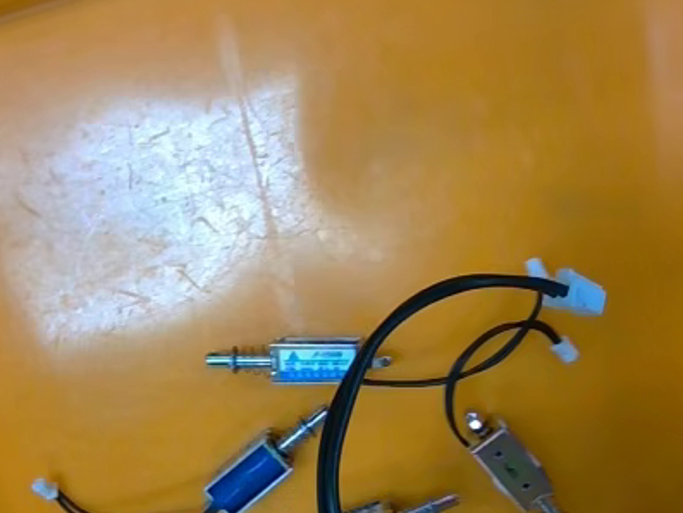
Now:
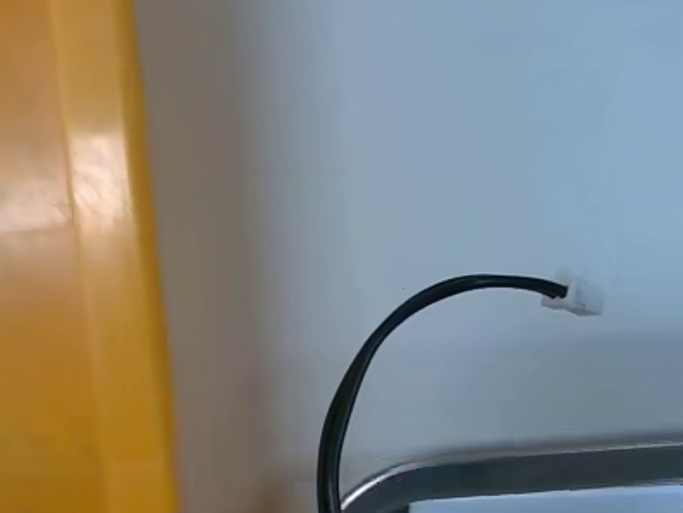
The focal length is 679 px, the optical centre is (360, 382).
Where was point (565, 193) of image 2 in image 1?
out of view
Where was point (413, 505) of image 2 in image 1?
out of view
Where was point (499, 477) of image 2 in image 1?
out of view
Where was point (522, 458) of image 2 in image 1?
out of view
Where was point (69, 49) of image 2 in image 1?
out of view
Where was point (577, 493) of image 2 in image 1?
out of view
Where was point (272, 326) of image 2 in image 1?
out of view
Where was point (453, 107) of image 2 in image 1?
out of view
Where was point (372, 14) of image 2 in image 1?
out of view
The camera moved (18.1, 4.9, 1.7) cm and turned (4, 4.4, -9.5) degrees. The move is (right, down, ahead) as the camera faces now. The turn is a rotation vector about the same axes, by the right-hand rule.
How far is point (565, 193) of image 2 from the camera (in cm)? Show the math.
Same point in image 1: out of view, so can't triangulate
Estimated depth: about 21.6 cm
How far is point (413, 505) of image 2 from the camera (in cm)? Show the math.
Same point in image 1: out of view, so can't triangulate
Estimated depth: about 22.7 cm
